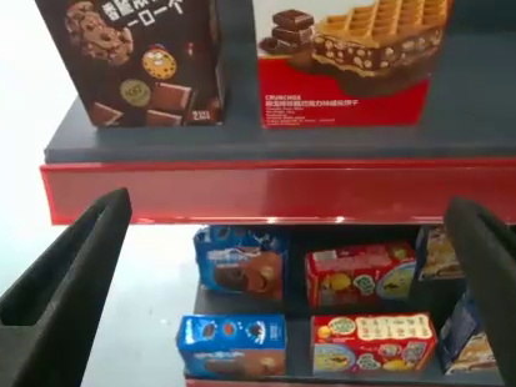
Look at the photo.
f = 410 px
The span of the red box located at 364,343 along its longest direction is 14.6 cm.
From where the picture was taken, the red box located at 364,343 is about 49.9 cm away.
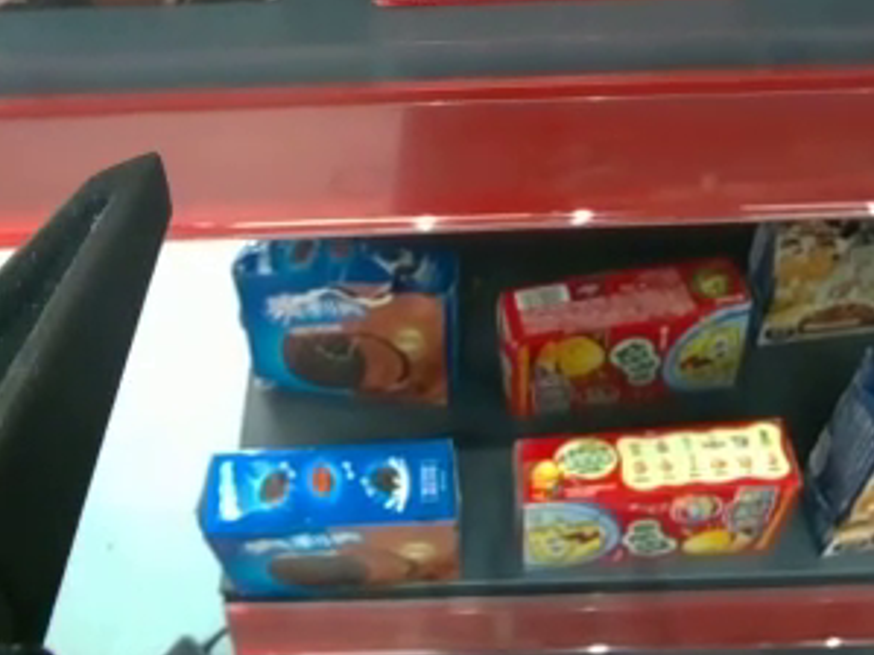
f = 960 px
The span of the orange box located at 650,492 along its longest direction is 14.7 cm.
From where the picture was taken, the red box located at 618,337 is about 57.6 cm away.
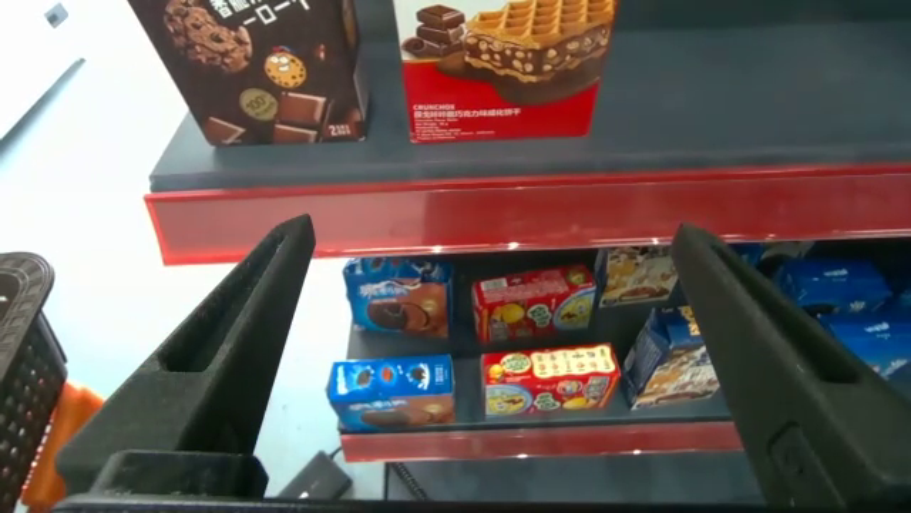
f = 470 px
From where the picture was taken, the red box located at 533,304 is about 57.6 cm away.
